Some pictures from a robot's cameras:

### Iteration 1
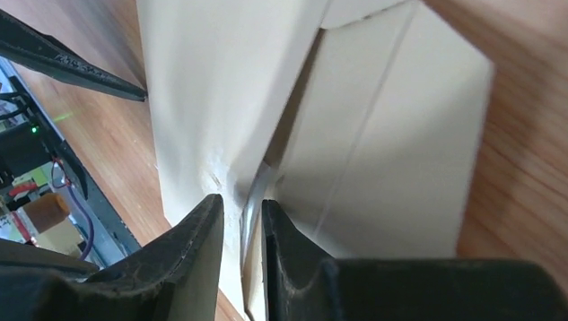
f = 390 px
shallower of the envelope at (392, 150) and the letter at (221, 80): The envelope
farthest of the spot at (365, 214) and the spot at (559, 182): The spot at (365, 214)
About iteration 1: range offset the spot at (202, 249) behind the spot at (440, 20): 3.3 centimeters
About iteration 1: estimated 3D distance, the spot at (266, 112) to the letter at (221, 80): 2.4 centimeters

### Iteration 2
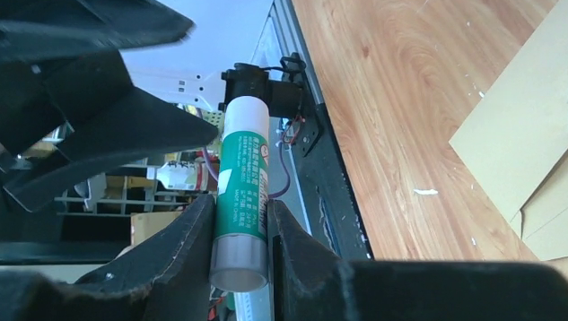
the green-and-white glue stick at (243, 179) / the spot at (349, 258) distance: 40.0 centimeters

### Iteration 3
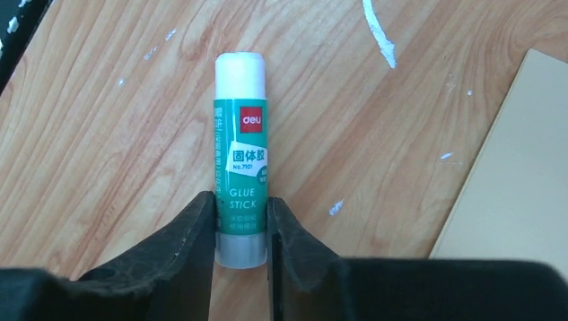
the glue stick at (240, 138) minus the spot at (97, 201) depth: -2.2 centimeters
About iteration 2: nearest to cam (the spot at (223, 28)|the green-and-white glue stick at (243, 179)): The green-and-white glue stick at (243, 179)
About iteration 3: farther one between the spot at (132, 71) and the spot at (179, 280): The spot at (132, 71)

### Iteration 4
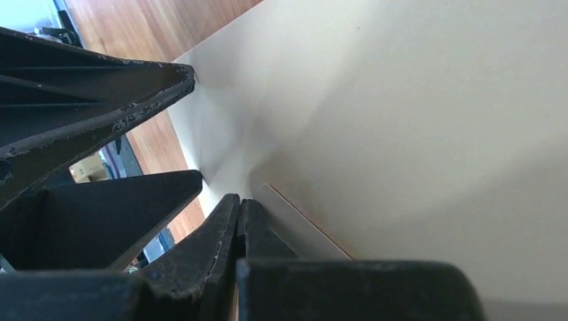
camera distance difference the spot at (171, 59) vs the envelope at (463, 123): 11.7 centimeters
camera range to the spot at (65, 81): 13.5 centimeters
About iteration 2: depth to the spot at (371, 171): 48.0 centimeters
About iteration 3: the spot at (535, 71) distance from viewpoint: 14.8 centimeters
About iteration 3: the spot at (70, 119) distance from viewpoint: 14.8 centimeters
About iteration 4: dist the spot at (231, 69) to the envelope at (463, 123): 8.2 centimeters
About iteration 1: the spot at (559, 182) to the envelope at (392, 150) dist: 3.1 centimeters
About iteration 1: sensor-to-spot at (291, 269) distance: 7.8 centimeters
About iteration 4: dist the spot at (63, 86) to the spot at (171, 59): 5.6 centimeters
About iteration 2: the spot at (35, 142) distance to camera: 21.5 centimeters
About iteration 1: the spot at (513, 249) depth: 8.6 centimeters
